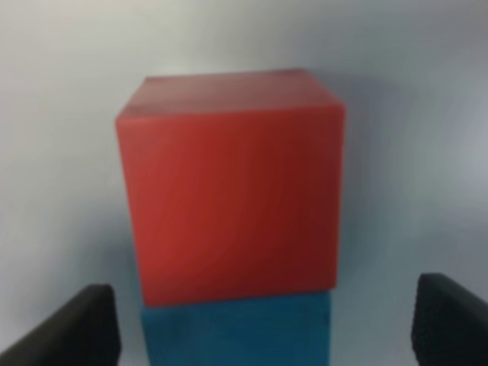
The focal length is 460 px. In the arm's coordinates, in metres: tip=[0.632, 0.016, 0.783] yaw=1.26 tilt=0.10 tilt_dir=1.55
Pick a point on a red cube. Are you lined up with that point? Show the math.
Red cube: pixel (229, 184)
Where the gripper would land: (255, 299)
Offset right in the image ≈ -0.008 m
Offset up in the image ≈ 0.039 m
Image right, in the arm's axes = (cos(yaw), sin(yaw)) = (cos(1.26), sin(1.26)) = (0.306, 0.952)
Image up, in the arm's axes = (-sin(yaw), cos(yaw)) = (-0.952, 0.306)
Move = offset right · image right + offset up · image up = -0.008 · (0.306, 0.952) + 0.039 · (-0.952, 0.306) = (-0.040, 0.004) m
Target = tip + move = (0.632, 0.016) + (-0.040, 0.004) = (0.592, 0.020) m
Length of the move = √((-0.040)² + 0.004²) = 0.040 m
Lined up (within 0.02 m)? 0.040 ≥ 0.02, so no
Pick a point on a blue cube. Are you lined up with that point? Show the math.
Blue cube: pixel (237, 332)
Where the gripper would land: (255, 299)
Offset right in the image ≈ -0.007 m
Offset up in the image ≈ 0.006 m, after correcting for the viewing angle (in raw pixels, the point is below the landing spot)
Image right, in the arm's axes = (cos(yaw), sin(yaw)) = (cos(1.26), sin(1.26)) = (0.306, 0.952)
Image up, in the arm's axes = (-sin(yaw), cos(yaw)) = (-0.952, 0.306)
Move = offset right · image right + offset up · image up = -0.007 · (0.306, 0.952) + 0.006 · (-0.952, 0.306) = (-0.008, -0.005) m
Target = tip + move = (0.632, 0.016) + (-0.008, -0.005) = (0.624, 0.011) m
Length of the move = √((-0.008)² + (-0.005)²) = 0.009 m
Lined up (within 0.02 m)? 0.009 < 0.02, so yes
